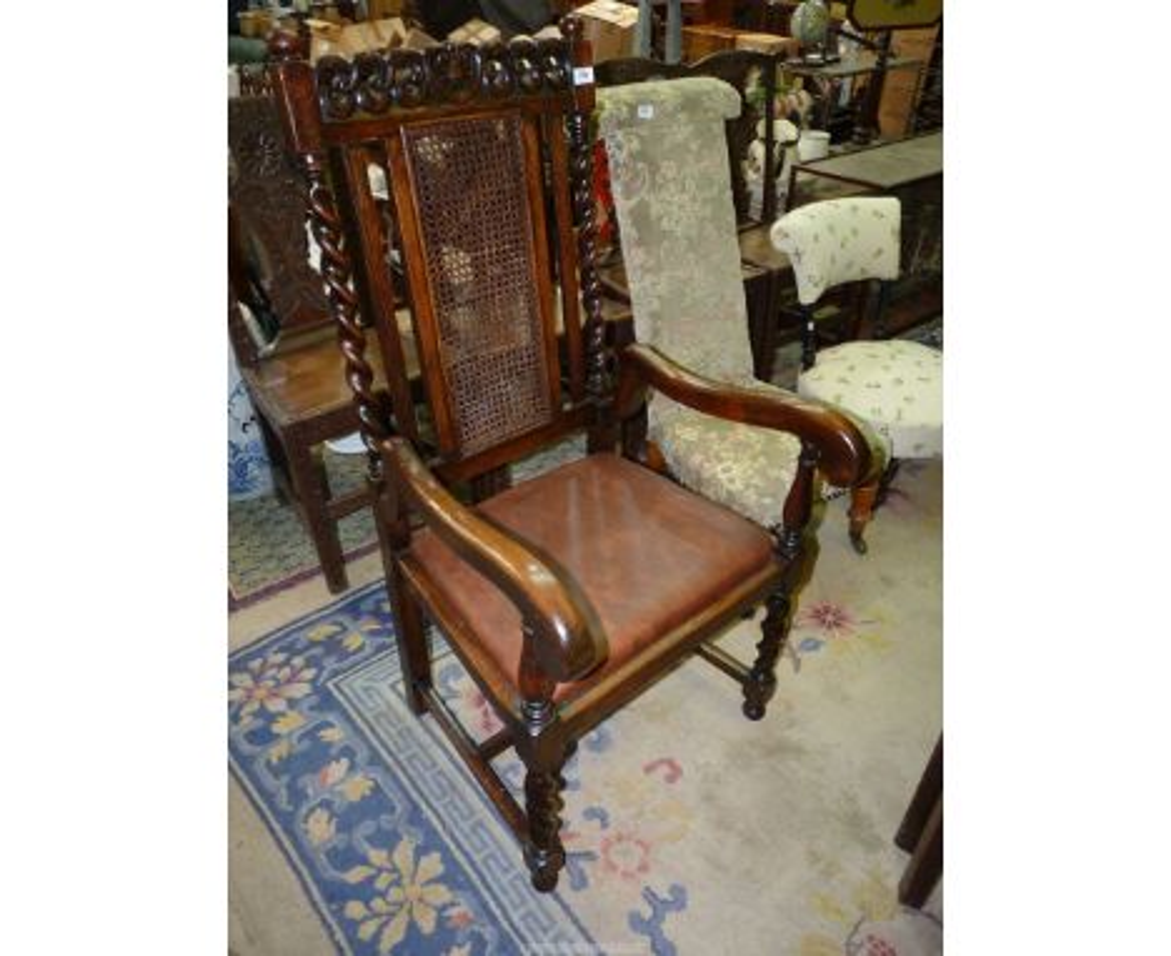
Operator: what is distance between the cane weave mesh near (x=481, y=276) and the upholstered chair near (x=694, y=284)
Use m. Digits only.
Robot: 0.59
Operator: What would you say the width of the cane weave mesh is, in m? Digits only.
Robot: 0.15
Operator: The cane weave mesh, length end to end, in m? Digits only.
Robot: 0.48
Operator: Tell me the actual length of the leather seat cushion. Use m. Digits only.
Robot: 0.51
